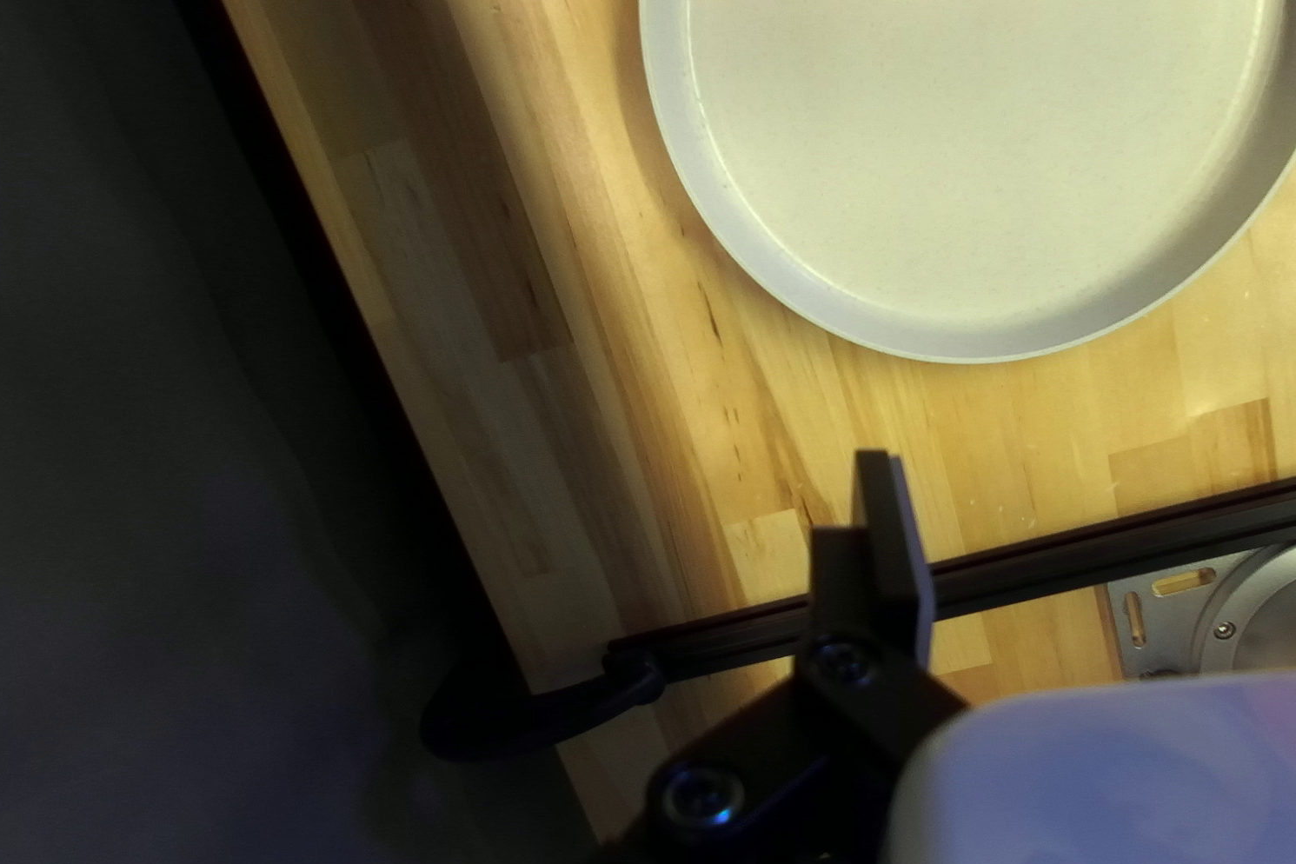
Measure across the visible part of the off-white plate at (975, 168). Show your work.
Actual size ~ 22.3 cm
Opposite edges: (682, 181), (1277, 181)
Size in pixels = 1277 - 682 = 595 px
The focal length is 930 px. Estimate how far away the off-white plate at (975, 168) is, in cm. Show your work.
Depth = focal length * actual size / size in pixels = 930 * 22.3 / 595 = 34.9 cm
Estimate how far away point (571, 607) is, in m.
0.442
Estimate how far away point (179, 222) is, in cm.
44.4
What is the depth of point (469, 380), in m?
0.402
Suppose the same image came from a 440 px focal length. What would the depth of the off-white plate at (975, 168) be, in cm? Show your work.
Depth = focal length * actual size / size in pixels = 440 * 22.3 / 595 = 16.5 cm
